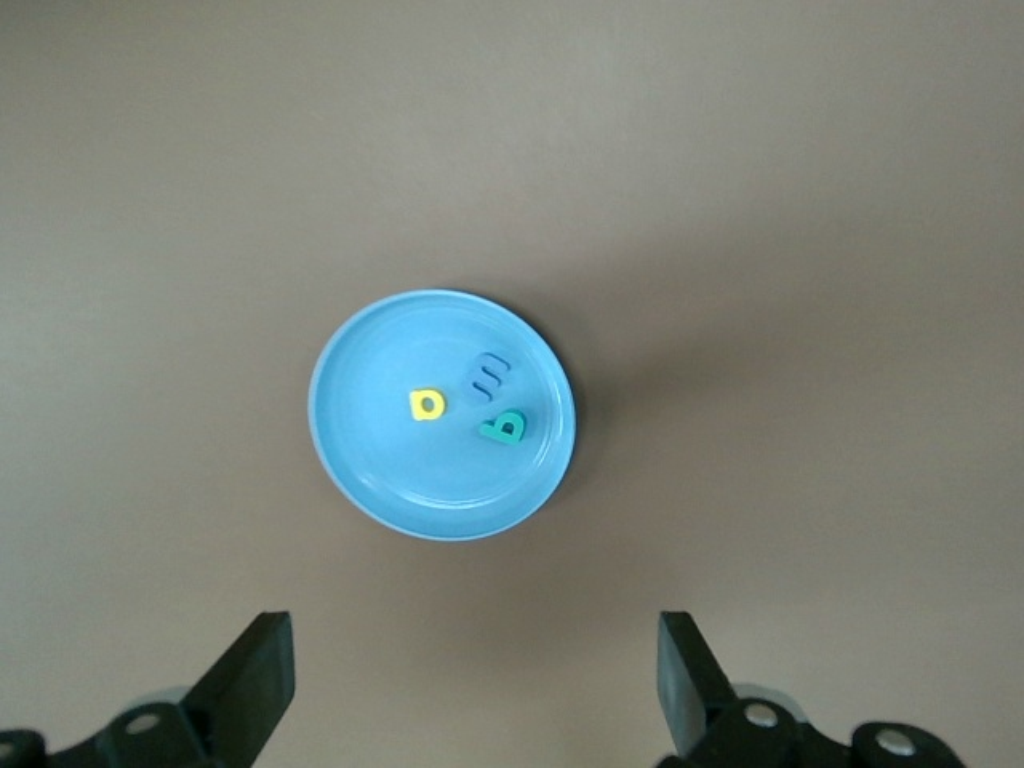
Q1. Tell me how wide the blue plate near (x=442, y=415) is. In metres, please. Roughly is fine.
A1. 0.20 m.

